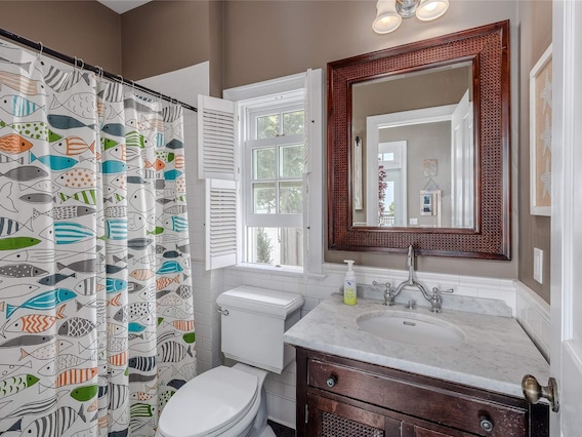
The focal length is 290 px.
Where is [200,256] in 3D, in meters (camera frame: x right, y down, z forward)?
(-0.59, 0.25, 1.95)

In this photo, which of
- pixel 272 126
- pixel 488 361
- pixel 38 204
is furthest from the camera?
pixel 272 126

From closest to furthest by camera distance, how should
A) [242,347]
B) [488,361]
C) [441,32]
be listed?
1. [488,361]
2. [441,32]
3. [242,347]

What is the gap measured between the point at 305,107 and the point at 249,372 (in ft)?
5.04

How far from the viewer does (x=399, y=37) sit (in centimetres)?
146

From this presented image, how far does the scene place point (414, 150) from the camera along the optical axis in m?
1.44

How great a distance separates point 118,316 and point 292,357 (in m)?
0.93

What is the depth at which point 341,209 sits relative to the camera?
1.61m

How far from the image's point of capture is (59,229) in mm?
1248

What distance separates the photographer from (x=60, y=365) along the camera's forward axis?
124cm

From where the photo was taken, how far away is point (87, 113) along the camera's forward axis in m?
1.30

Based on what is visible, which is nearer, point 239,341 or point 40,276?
point 40,276

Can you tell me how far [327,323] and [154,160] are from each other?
126 centimetres

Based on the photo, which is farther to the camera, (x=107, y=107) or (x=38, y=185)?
(x=107, y=107)

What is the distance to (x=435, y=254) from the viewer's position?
1391 millimetres

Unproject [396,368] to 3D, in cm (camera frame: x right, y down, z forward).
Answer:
(34, 49, 95)

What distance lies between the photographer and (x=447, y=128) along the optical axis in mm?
1376

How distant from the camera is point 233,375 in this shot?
59.8 inches

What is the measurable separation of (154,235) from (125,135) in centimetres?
53

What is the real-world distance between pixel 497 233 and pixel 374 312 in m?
0.64

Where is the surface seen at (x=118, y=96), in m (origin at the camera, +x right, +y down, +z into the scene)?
(-0.84, -0.59, 1.45)

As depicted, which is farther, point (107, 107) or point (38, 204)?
point (107, 107)

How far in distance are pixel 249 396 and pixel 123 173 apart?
3.97 feet
